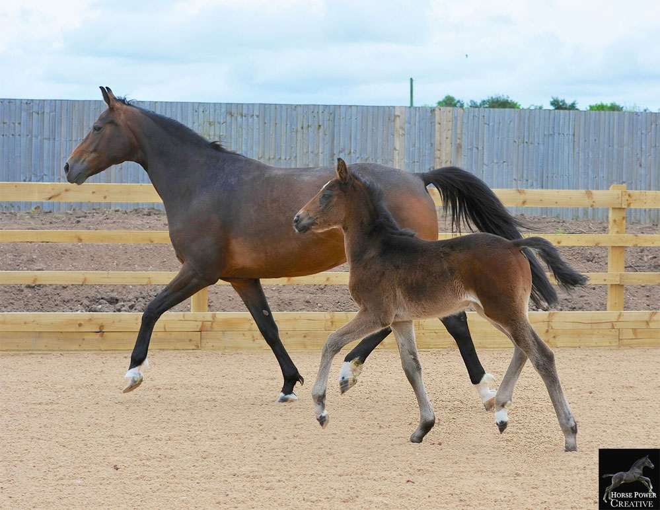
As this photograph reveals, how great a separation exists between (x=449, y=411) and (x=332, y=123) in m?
9.20

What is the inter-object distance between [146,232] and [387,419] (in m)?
3.59

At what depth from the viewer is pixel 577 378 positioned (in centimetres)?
671

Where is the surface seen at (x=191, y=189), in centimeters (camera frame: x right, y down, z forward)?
(-111, -52, 630)

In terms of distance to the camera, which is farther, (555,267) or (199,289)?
(199,289)

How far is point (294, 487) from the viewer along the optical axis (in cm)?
390

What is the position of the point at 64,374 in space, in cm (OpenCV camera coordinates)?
(-229, 104, 683)

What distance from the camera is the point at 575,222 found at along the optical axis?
1327 centimetres

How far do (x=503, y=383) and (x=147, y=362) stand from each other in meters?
2.67

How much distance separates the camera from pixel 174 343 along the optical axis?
7.88 metres

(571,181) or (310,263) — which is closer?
(310,263)

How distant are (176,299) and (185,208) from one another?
2.47 feet

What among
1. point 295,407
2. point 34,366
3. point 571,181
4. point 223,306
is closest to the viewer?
point 295,407

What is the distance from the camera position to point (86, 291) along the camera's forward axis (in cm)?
1005

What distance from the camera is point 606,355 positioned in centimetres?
774

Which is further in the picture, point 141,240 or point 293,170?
point 141,240

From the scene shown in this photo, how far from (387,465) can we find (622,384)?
3.01 meters

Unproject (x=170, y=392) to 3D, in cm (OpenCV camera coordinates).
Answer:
(-126, 109, 625)

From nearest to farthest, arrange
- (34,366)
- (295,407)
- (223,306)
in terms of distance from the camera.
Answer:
(295,407)
(34,366)
(223,306)

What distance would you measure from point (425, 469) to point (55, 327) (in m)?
4.82

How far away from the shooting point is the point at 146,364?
19.4ft

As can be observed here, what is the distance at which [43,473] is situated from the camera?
4.14m

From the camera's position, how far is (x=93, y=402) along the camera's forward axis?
19.1ft
